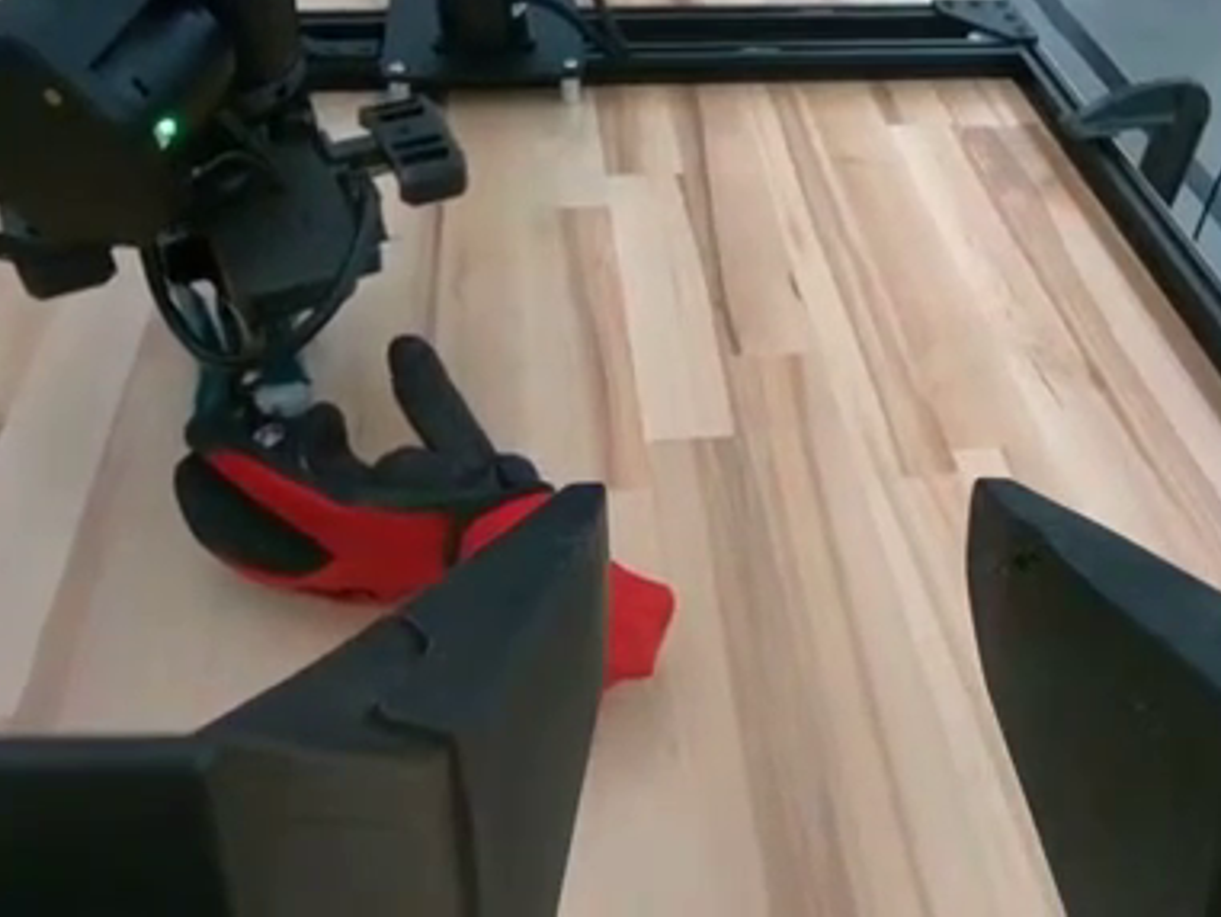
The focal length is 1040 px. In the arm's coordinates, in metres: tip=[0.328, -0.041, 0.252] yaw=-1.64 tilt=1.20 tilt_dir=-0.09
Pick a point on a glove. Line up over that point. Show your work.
Glove: at (331, 527)
Going straight down, the gripper lands: below the picture
Error right in the picture ≈ -0.126 m
Error up in the picture ≈ 0.156 m
Picture right, in the arm's axes = (cos(yaw), sin(yaw)) = (cos(-1.64), sin(-1.64)) = (-0.069, -0.998)
Picture up, in the arm's axes = (-sin(yaw), cos(yaw)) = (0.998, -0.069)
Move = error right × picture right + error up × picture up = -0.126 × (-0.069, -0.998) + 0.156 × (0.998, -0.069) = (0.164, 0.115) m
Goal = tip + move = (0.328, -0.041) + (0.164, 0.115) = (0.492, 0.074) m
Distance to move = √(0.164² + 0.115²) = 0.200 m
Lined up before the move (within 0.02 m)? 0.200 ≥ 0.02, so no
